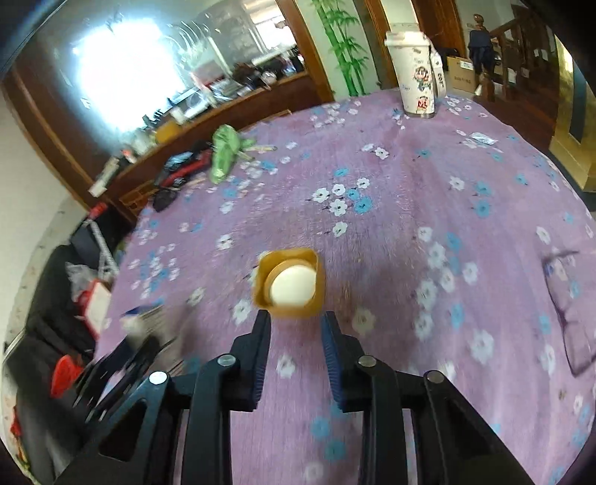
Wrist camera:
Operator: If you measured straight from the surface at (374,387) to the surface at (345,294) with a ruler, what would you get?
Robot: Approximately 0.155 metres
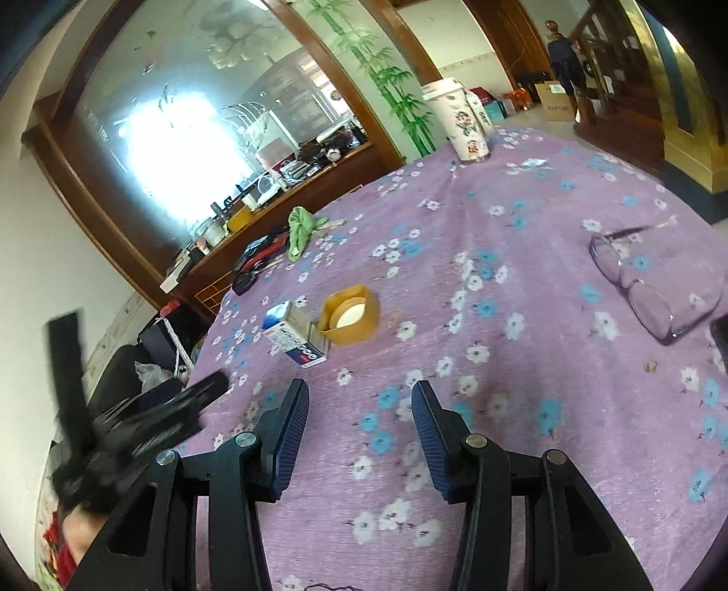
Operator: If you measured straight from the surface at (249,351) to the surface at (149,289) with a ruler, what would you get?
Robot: Approximately 1.389 metres
